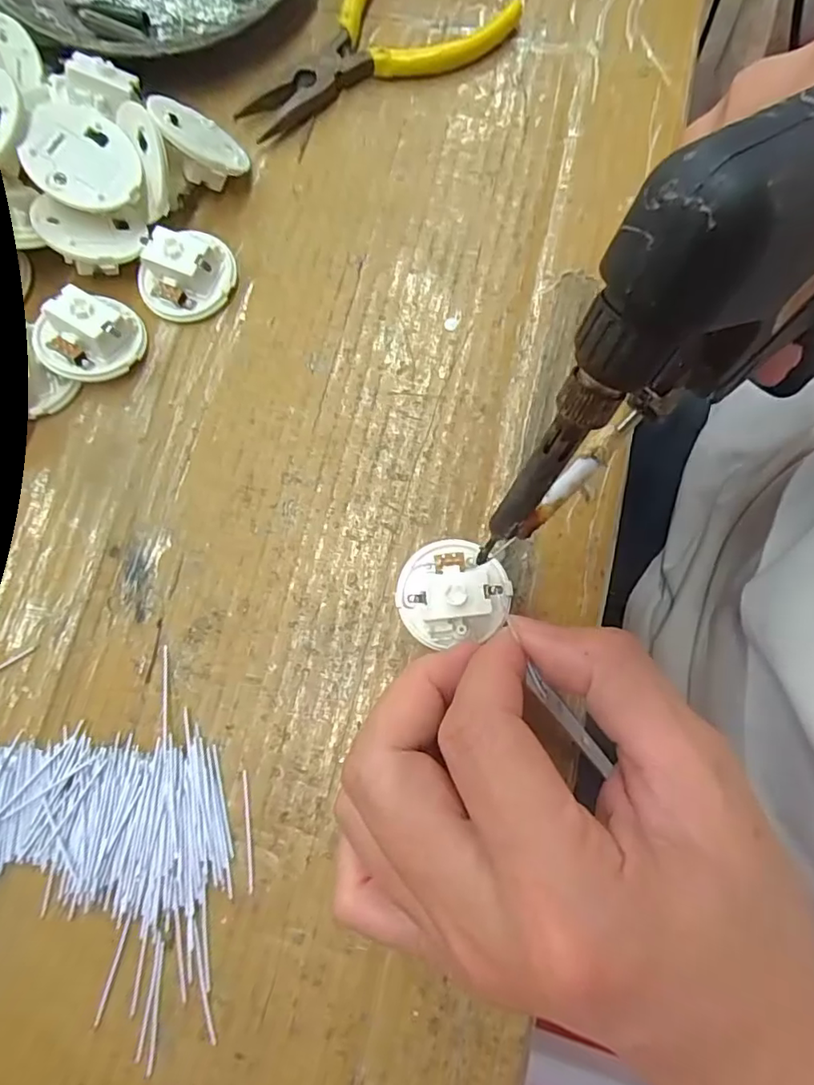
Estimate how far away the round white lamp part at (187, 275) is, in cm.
21.2
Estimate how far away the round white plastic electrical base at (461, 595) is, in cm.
18.6
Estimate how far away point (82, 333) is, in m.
0.20
